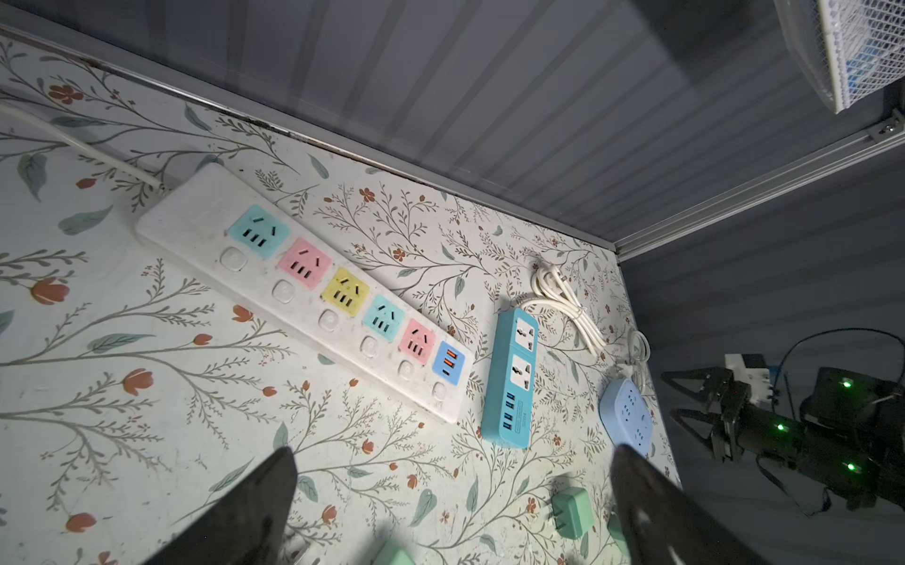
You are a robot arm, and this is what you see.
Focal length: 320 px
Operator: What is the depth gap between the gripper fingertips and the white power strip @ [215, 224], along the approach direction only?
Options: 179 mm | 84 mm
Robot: 179 mm
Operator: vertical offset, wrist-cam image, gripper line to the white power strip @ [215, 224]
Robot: up: 15 mm
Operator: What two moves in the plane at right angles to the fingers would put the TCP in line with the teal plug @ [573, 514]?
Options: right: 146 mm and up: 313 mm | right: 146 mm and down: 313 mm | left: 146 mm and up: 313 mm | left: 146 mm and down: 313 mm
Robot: right: 146 mm and down: 313 mm
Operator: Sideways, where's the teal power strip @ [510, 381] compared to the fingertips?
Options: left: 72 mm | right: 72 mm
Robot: right: 72 mm
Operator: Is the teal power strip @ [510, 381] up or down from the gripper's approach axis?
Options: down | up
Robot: down
